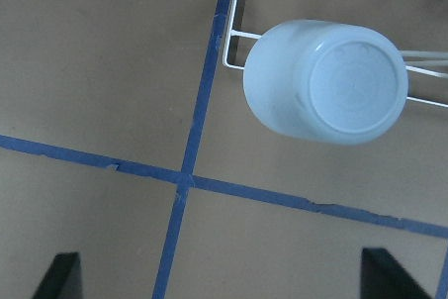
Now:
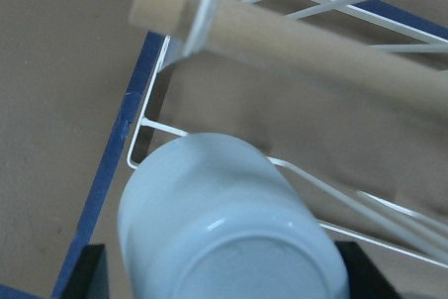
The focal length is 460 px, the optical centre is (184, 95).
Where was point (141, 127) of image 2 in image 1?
[231, 36]
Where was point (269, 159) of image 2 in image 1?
hidden
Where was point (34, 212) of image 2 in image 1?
[161, 110]
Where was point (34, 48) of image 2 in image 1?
out of view
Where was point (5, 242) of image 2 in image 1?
[144, 134]
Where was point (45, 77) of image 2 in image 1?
[156, 12]
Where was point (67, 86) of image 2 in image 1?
[172, 16]
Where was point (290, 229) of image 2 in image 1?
[368, 36]
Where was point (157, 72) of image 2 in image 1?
out of view
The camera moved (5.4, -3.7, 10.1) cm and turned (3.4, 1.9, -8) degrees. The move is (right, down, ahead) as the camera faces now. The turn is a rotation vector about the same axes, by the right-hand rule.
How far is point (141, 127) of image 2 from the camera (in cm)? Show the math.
Match in image 1: (231, 36)
Lens distortion: small
With the camera's turn undone = (231, 36) rotated by (-3.4, -1.9, 8) degrees = (221, 70)
Shift in x = 221 - 141 = 80 px
Pixels from centre = 221 - 184 = 37 px
Depth = (focal length * move right - pixels from centre * move ahead) / shift = (460 * 5.4 - 37 * 10.1) / 80 = (2484 - 373.7) / 80 = 2110.3 / 80 = 26.4 cm
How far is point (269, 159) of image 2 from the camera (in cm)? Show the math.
Match in image 1: hidden, so can't triangulate
Depth by eye ≈ 27.2 cm
